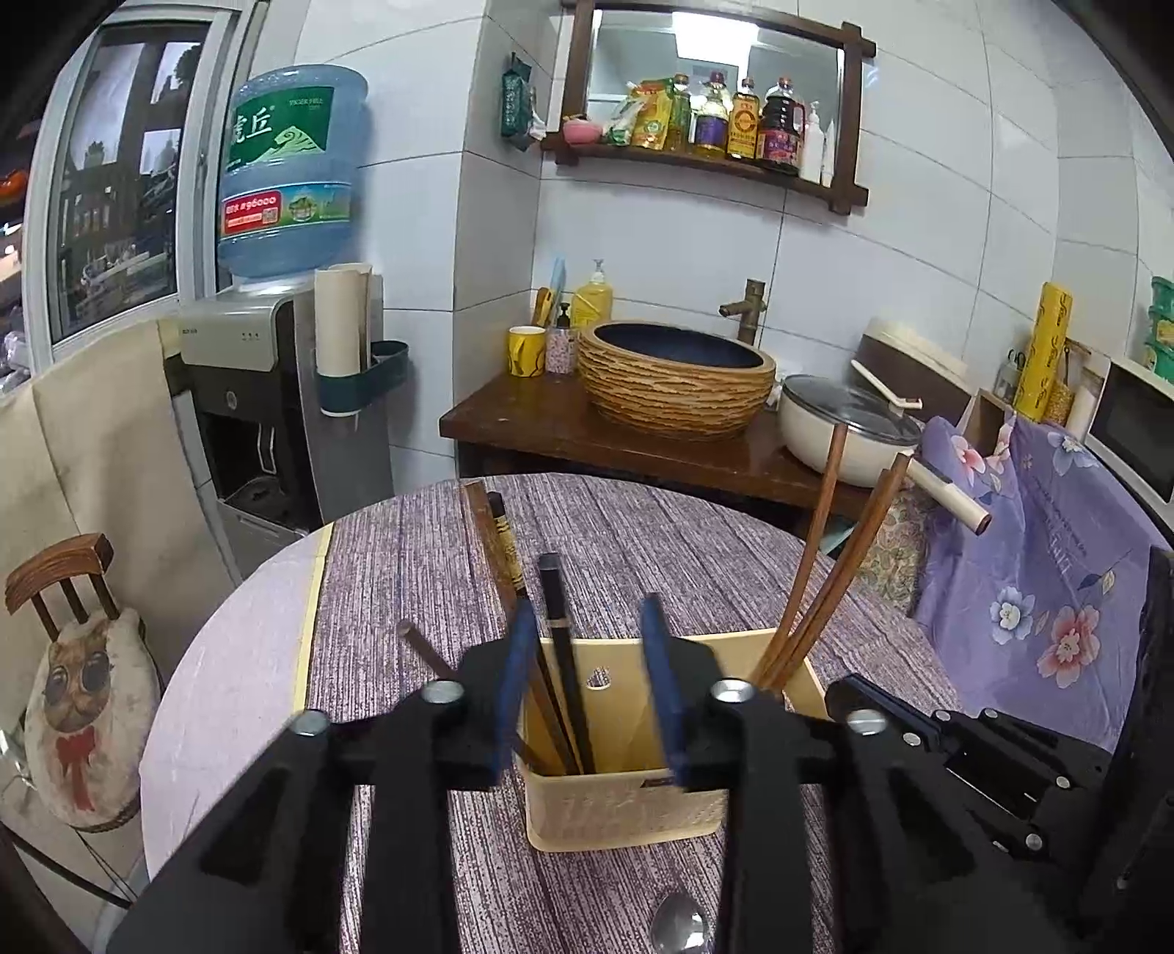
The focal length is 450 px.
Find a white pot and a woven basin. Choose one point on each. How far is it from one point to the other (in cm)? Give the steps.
White pot: pixel (866, 461), depth ≈ 63.6 cm
Woven basin: pixel (676, 381), depth ≈ 68.8 cm
Gap across the image ≈ 34.0 cm
Depth gap = 68.8 - 63.6 = 5.2 cm
Distance = sqrt(gap across the image^2 + depth gap^2) = sqrt(34.0^2 + 5.2^2) = 34.4 cm
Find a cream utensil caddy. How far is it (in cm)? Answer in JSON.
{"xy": [624, 800], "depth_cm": 16.5}
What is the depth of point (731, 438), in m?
0.81
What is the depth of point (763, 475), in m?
0.70
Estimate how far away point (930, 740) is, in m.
0.10
